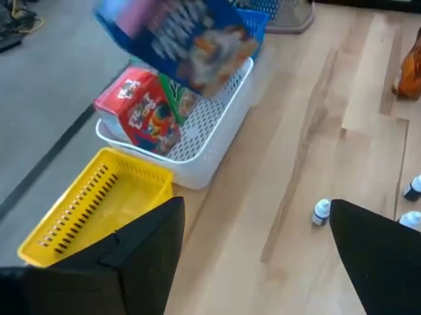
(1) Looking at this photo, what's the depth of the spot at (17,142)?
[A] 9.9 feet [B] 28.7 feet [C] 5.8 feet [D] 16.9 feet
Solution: [C]
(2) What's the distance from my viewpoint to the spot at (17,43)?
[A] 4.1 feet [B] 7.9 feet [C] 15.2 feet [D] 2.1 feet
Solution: [B]
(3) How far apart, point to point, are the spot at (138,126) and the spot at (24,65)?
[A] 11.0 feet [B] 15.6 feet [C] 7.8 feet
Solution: [C]
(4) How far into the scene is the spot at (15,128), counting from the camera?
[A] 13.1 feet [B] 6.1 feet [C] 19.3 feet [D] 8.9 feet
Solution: [B]
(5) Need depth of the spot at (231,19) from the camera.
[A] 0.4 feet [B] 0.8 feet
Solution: [B]
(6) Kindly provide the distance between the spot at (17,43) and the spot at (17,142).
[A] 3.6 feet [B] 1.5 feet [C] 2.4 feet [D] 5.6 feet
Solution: [A]
